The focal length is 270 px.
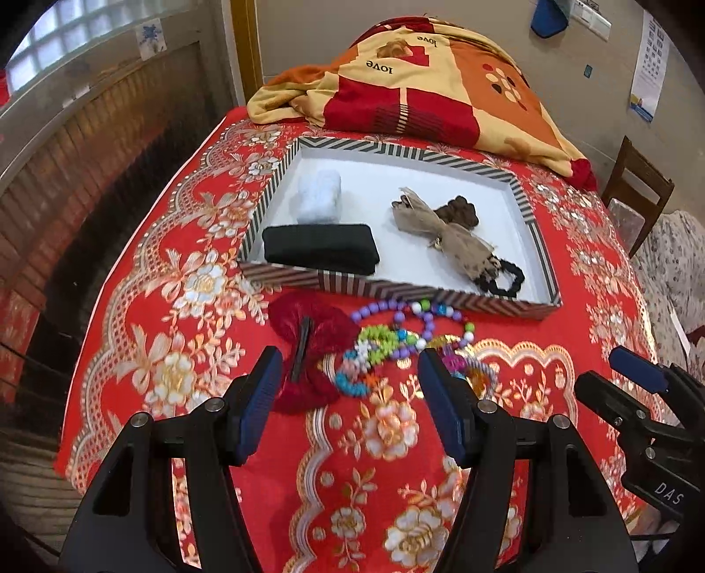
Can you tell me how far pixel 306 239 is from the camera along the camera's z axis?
9.78 inches

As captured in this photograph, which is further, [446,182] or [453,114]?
[453,114]

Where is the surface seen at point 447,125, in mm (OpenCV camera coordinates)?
(169, -280, 384)

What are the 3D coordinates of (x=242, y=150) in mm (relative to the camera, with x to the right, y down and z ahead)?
(-179, -233, 390)

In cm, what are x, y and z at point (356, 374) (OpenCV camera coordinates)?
(0.6, 6.9, 21.2)

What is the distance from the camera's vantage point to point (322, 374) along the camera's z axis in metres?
0.211

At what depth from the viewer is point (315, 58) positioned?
0.596m

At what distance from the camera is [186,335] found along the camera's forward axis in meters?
0.230

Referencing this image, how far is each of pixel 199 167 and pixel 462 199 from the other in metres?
0.403

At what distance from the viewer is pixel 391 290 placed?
0.775 ft

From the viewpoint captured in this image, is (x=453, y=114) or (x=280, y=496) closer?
(x=280, y=496)

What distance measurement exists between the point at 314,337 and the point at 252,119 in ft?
1.468

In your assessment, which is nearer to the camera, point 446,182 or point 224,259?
point 224,259

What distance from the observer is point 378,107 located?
386 mm

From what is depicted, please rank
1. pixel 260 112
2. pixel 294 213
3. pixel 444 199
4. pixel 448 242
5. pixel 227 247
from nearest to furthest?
pixel 448 242, pixel 227 247, pixel 294 213, pixel 444 199, pixel 260 112

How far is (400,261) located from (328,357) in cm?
12.4

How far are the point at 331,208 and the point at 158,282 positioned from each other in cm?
21.5

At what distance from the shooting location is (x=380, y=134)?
0.419 metres

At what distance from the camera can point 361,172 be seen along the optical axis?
35.3 cm

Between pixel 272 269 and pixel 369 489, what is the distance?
8.03 inches

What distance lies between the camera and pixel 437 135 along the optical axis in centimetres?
40.1

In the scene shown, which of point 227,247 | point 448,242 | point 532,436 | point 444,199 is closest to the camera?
point 532,436

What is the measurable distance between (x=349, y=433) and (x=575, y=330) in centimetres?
28.9
